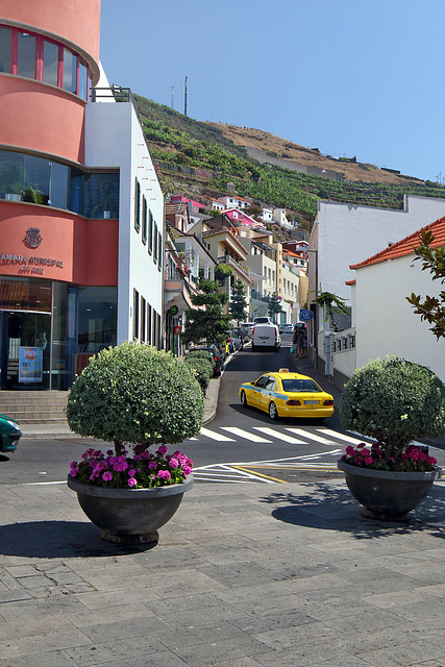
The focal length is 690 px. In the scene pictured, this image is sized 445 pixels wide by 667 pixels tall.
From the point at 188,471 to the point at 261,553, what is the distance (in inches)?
43.8

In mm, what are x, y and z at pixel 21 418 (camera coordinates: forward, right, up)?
(19547, -5672, -2395)

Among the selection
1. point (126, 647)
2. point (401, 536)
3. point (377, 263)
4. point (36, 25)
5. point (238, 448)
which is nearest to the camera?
point (126, 647)

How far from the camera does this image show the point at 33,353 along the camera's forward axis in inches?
836

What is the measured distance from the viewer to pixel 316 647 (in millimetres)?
4535

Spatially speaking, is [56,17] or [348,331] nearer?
[56,17]

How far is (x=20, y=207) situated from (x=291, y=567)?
55.0ft

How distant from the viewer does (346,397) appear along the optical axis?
29.7 feet

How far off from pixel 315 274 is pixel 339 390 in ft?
53.8

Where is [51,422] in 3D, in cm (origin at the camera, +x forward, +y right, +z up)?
(1977, -487, -254)

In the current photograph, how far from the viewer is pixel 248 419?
22.6 metres

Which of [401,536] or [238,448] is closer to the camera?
[401,536]

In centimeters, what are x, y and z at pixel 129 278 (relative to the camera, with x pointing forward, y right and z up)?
(2223, -298, 176)

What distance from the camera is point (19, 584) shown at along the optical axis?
5629mm

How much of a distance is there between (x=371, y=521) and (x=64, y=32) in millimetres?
18492

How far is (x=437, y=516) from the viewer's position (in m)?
9.20

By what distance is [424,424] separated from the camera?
8492 mm

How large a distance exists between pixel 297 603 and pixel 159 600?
3.50ft

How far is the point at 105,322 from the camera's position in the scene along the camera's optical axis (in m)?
22.5

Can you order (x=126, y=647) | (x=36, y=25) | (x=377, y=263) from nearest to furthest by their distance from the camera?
(x=126, y=647)
(x=36, y=25)
(x=377, y=263)

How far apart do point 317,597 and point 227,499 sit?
4.41 meters

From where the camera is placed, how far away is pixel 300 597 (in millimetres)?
5523
